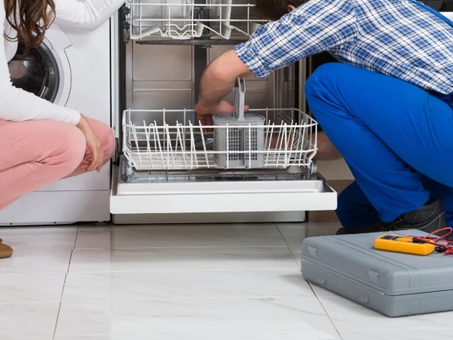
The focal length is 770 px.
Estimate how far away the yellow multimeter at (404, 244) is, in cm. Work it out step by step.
Edge pixels: (374, 241), (435, 249)
Physical span ≈ 16.2 cm
Span in the image = √((435 − 374)² + (249 − 241)²) = 62 px
Distance from the camera = focal length × physical span ÷ span in the image = 770 × 16.2 ÷ 62 = 201.2 cm
